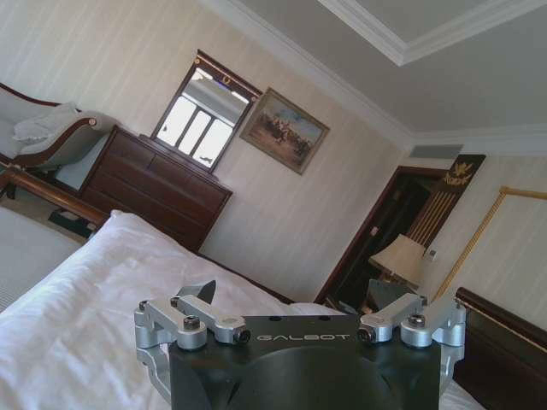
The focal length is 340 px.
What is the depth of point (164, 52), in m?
3.156
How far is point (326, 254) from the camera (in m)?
3.902
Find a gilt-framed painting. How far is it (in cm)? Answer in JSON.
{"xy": [279, 128], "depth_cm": 352.8}
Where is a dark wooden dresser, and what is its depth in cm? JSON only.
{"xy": [135, 177], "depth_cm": 287.9}
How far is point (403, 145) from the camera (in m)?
3.860
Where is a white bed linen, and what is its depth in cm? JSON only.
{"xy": [67, 333], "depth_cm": 68.3}
